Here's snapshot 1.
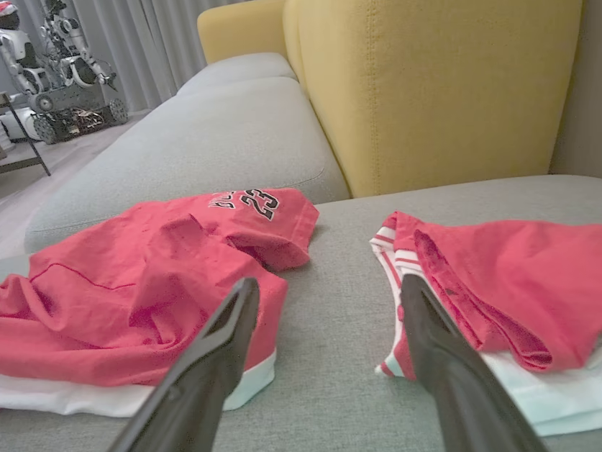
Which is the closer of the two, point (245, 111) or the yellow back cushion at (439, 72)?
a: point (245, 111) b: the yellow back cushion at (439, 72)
b

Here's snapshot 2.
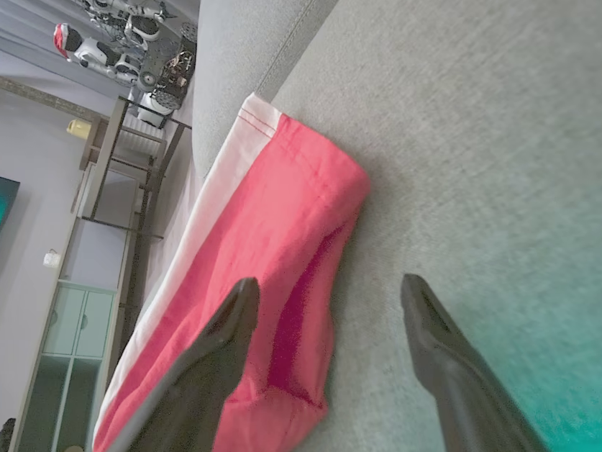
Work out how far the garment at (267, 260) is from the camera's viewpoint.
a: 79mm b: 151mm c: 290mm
b

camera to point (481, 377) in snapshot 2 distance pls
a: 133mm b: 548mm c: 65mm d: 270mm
c

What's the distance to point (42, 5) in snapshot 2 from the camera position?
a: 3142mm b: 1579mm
a

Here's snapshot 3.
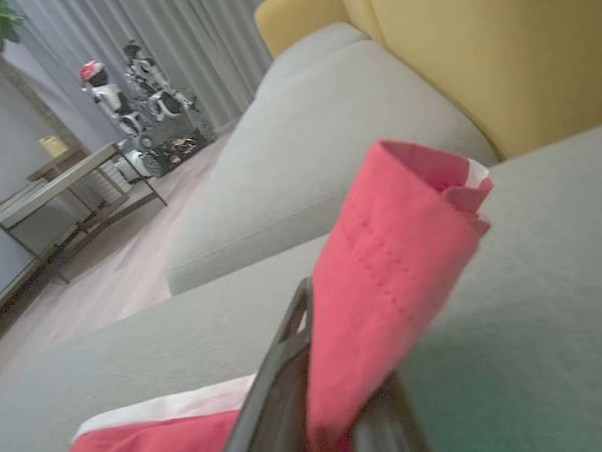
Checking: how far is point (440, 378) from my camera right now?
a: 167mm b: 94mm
a

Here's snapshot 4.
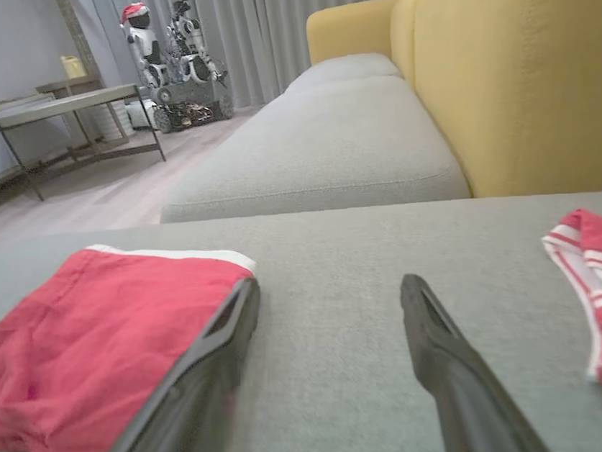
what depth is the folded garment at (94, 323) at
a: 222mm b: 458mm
a

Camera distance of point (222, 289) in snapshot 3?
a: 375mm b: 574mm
a

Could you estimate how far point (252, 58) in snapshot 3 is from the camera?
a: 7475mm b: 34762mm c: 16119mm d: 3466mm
d

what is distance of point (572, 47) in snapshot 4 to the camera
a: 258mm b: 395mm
b

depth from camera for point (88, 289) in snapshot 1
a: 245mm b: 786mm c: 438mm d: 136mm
a

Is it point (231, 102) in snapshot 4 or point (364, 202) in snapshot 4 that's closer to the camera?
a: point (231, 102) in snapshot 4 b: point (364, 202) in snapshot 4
b

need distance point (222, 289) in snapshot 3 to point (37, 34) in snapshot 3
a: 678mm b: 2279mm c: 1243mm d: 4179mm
d

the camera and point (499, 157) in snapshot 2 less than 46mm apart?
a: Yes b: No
b

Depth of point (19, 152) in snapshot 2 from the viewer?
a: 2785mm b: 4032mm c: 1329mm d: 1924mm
a

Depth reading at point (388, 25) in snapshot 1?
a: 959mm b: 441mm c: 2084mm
b

